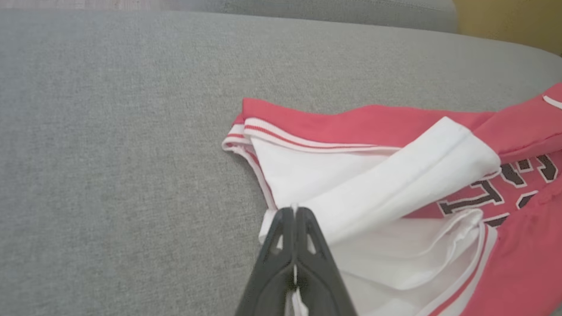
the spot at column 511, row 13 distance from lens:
611 millimeters.
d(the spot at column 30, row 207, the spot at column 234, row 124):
120 millimeters.
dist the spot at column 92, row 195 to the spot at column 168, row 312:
75 millimeters.
